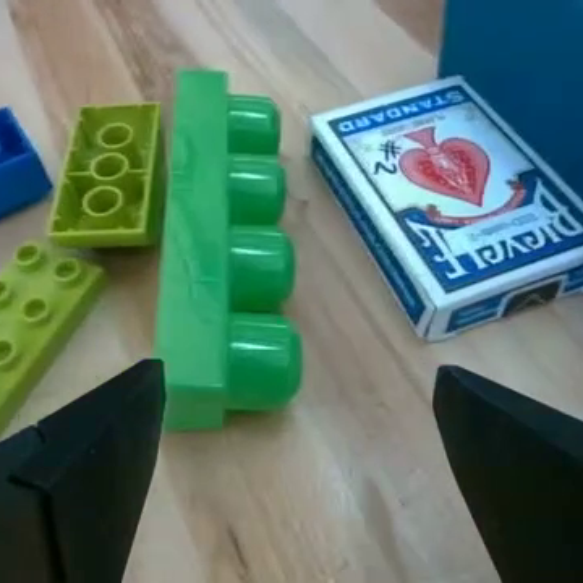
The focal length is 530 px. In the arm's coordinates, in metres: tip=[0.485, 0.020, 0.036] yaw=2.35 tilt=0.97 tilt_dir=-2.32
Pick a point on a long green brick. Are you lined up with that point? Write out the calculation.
Long green brick: at (227, 342)
Going straight down, the gripper lands at: (300, 455)
Gap right in the image ≈ -0.018 m
Gap up in the image ≈ 0.020 m
Image right, in the arm's axes = (cos(yaw), sin(yaw)) = (cos(2.35), sin(2.35)) = (-0.703, 0.711)
Image up, in the arm's axes = (-sin(yaw), cos(yaw)) = (-0.711, -0.703)
Move = gap right × image right + gap up × image up = -0.018 × (-0.703, 0.711) + 0.020 × (-0.711, -0.703) = (-0.002, -0.027) m
Target = tip + move = (0.485, 0.020) + (-0.002, -0.027) = (0.483, -0.007) m
Distance to move = √((-0.002)² + (-0.027)²) = 0.027 m
Lined up (within 0.02 m)? 0.027 ≥ 0.02, so no
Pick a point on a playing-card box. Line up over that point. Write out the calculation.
Playing-card box: at (489, 243)
Going straight down, the gripper lands at: (300, 455)
Gap right in the image ≈ 0.061 m
Gap up in the image ≈ 0.058 m
Image right, in the arm's axes = (cos(yaw), sin(yaw)) = (cos(2.35), sin(2.35)) = (-0.703, 0.711)
Image up, in the arm's axes = (-sin(yaw), cos(yaw)) = (-0.711, -0.703)
Move = gap right × image right + gap up × image up = 0.061 × (-0.703, 0.711) + 0.058 × (-0.711, -0.703) = (-0.084, 0.003) m
Target = tip + move = (0.485, 0.020) + (-0.084, 0.003) = (0.401, 0.023) m
Distance to move = √((-0.084)² + 0.003²) = 0.084 m
Lined up before moving (within 0.02 m)? 0.084 ≥ 0.02, so no
